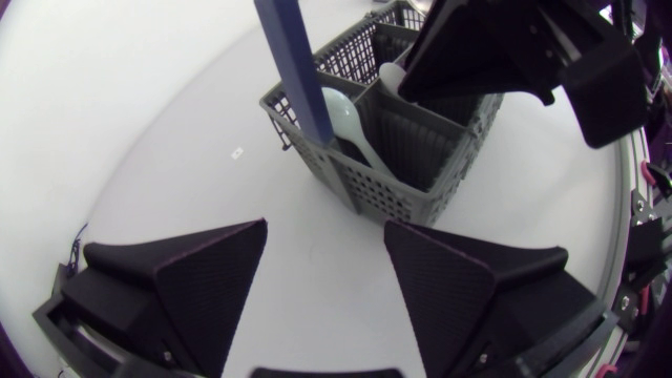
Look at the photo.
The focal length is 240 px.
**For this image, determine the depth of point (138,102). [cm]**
Around 45.4 cm

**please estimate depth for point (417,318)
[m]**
Around 0.066 m

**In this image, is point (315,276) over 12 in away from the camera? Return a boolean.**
False

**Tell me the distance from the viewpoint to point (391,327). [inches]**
Around 6.7 in

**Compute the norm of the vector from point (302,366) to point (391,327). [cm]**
Around 9.3 cm

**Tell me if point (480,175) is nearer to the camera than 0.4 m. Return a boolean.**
True

